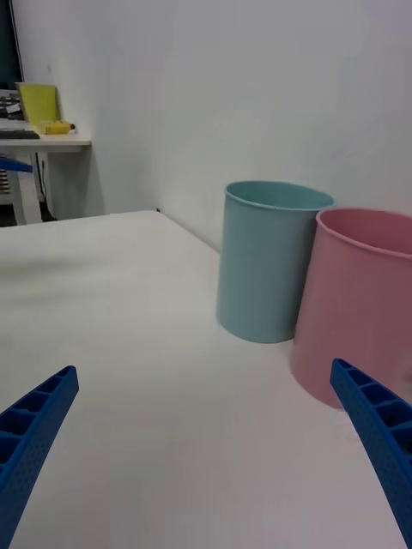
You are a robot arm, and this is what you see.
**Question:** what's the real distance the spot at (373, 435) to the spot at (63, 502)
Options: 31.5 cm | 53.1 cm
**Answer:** 31.5 cm

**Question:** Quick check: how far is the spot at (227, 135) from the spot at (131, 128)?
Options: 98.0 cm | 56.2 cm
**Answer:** 56.2 cm

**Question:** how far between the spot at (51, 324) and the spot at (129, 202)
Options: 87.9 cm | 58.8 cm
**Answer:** 87.9 cm

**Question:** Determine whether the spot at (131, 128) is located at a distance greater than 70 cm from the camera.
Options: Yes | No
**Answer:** Yes

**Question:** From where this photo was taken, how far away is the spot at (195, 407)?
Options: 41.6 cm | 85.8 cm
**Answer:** 41.6 cm

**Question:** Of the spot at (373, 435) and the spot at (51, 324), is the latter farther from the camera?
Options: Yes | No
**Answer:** Yes

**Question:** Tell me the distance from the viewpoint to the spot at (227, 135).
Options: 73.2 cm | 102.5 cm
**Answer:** 73.2 cm

